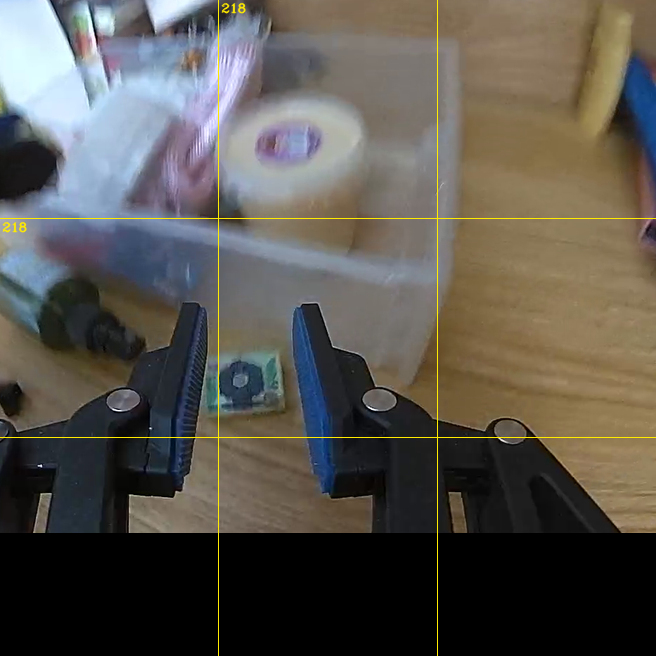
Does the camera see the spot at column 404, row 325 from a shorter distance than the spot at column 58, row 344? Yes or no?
Yes
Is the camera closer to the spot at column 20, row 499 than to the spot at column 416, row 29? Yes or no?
Yes
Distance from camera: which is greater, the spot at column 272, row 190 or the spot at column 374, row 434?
The spot at column 272, row 190
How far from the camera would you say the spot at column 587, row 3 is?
24.5 centimetres
